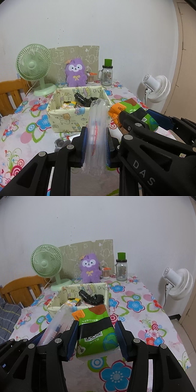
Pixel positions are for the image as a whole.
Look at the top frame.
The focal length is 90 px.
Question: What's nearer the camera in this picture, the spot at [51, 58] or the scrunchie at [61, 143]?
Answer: scrunchie at [61, 143]

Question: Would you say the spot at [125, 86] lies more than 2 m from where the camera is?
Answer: Nope.

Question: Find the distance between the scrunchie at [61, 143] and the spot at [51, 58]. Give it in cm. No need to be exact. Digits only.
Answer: 42

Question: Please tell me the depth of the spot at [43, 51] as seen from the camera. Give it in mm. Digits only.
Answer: 369

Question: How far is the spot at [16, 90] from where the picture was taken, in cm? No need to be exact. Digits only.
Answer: 55

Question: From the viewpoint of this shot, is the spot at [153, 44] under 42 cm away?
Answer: Nope.

